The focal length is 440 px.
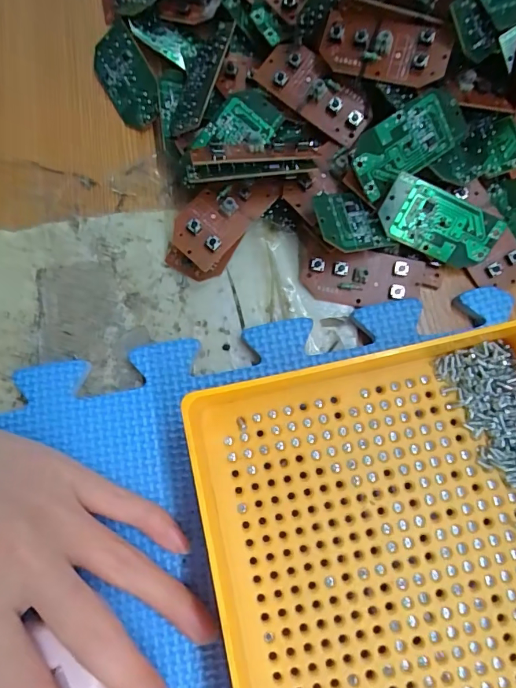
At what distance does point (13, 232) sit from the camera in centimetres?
23.3

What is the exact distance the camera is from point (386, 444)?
0.189 metres

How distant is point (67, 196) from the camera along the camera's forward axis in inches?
9.48

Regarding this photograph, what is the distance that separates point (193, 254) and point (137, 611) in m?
0.160

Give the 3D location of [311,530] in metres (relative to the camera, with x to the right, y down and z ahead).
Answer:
(0.022, 0.077, 0.181)

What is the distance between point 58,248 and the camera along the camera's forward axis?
0.231 m

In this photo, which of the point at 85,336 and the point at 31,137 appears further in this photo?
the point at 31,137

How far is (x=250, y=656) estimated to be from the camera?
170mm

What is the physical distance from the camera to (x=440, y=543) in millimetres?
180

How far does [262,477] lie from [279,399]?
0.111 ft

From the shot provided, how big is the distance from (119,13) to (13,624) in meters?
0.310

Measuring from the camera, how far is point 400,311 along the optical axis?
214mm

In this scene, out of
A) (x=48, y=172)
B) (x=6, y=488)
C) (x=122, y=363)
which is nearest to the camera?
(x=6, y=488)

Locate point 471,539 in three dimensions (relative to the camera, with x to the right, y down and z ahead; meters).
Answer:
(0.088, 0.081, 0.181)

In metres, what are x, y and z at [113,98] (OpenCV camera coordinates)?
(-0.083, -0.142, 0.253)

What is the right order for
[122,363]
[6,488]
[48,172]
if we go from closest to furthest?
[6,488], [122,363], [48,172]

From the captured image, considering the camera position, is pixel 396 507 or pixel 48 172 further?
pixel 48 172

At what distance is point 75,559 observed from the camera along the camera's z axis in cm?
16.8

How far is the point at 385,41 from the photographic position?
20.9cm

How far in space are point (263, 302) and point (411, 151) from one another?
0.332ft

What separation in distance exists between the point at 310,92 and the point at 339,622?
0.243m

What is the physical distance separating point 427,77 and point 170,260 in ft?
0.503

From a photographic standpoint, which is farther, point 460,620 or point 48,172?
point 48,172
